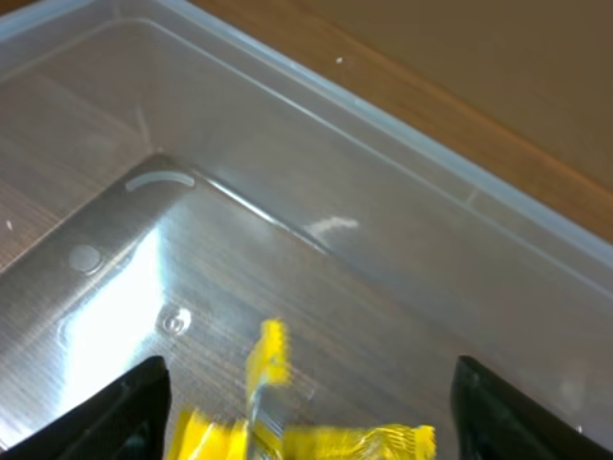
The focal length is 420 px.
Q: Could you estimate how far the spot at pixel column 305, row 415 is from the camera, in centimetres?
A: The spot at pixel column 305, row 415 has a depth from the camera of 19.5 cm.
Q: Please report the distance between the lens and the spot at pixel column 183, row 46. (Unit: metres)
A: From where the picture was taken, the spot at pixel column 183, row 46 is about 0.207 m away.
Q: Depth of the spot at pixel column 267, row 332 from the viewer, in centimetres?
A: The spot at pixel column 267, row 332 sits 21.4 cm from the camera.
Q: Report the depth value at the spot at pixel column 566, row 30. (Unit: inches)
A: From the lens, the spot at pixel column 566, row 30 is about 11.9 in away.
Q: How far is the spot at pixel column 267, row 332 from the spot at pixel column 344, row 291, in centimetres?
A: In the real scene, the spot at pixel column 267, row 332 and the spot at pixel column 344, row 291 are separated by 4.9 cm, point to point.
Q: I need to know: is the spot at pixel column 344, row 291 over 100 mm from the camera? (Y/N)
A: Y.
